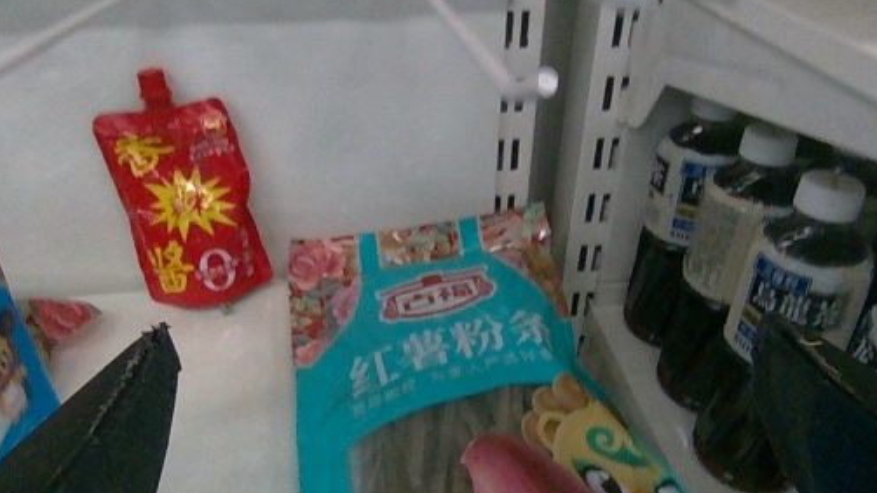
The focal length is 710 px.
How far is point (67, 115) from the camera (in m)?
0.471
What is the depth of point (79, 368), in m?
0.470
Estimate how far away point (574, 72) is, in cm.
53.3
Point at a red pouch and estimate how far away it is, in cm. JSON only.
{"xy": [182, 204], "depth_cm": 49.4}
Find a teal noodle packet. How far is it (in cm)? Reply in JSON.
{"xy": [487, 429], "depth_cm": 36.1}
